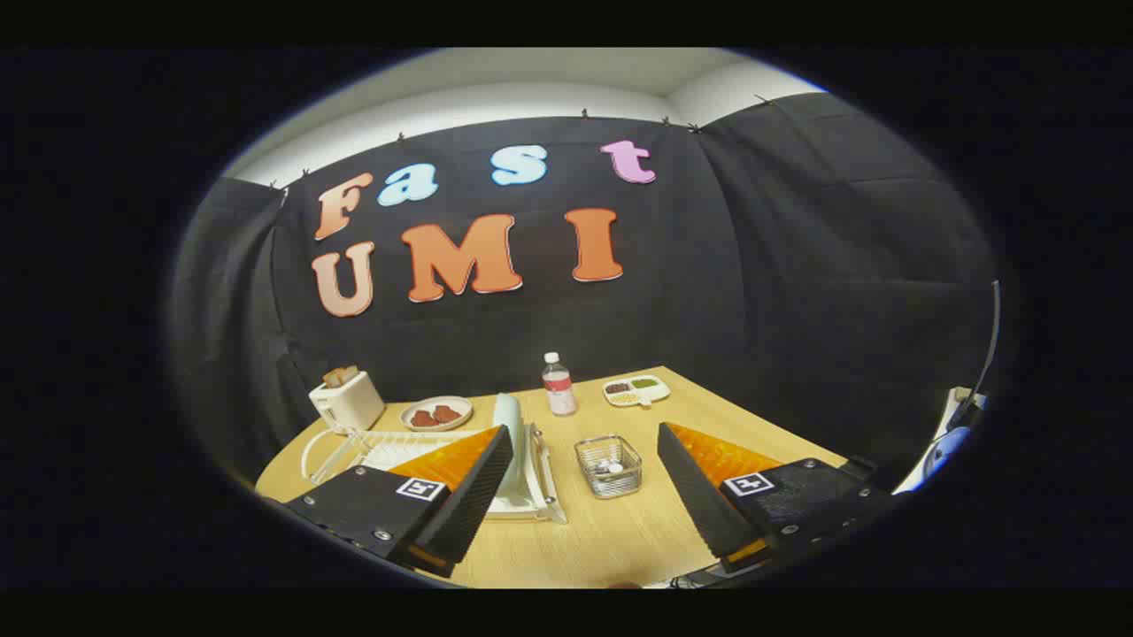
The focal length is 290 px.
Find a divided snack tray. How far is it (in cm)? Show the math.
Position in the image: (636, 390)
Edge pixels: (604, 391), (670, 391)
Apparent span = 670 - 604 = 66 px
Physical span ≈ 17.0 cm
Distance = focal length * physical span / apparent span = 290 * 17.0 / 66 = 74.7 cm
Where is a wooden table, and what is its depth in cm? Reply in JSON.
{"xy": [603, 540], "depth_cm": 26.5}
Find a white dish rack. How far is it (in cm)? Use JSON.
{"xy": [415, 446], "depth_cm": 49.9}
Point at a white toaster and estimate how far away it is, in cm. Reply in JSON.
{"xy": [346, 399], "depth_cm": 51.7}
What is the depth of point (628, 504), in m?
0.328
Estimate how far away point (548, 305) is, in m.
0.814
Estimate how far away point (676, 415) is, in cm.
56.6
